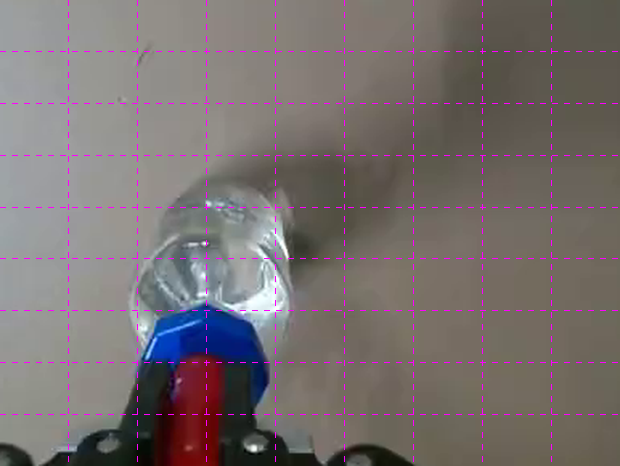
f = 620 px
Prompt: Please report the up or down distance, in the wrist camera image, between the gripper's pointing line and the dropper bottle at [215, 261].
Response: up: 2.0 centimetres

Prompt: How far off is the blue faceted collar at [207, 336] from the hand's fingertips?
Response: 1.5 centimetres

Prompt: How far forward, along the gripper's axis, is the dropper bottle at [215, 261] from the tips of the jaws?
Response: 5.4 centimetres

